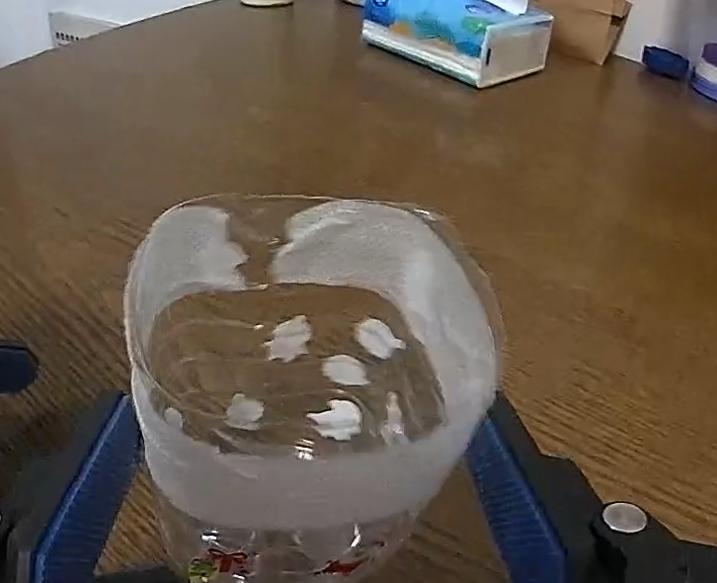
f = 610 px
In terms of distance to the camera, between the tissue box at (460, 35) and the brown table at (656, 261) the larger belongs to the tissue box.
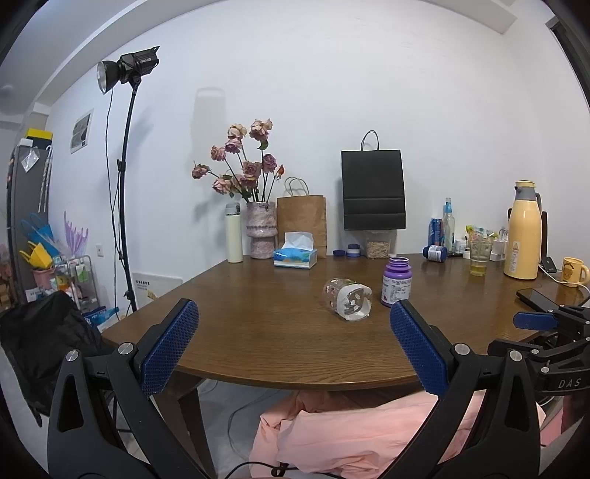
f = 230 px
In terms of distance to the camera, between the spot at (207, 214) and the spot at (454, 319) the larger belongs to the spot at (207, 214).
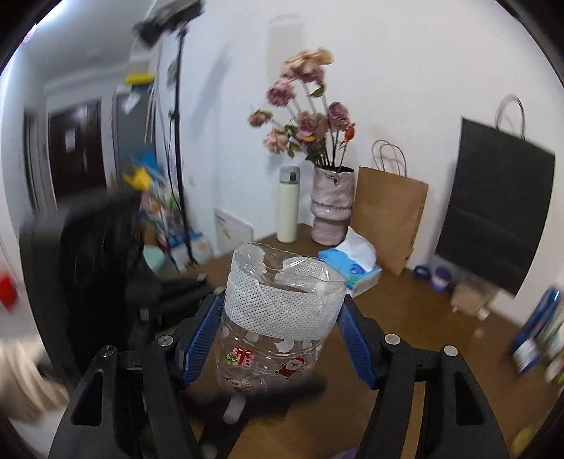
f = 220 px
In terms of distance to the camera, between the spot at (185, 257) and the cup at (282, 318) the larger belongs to the spot at (185, 257).
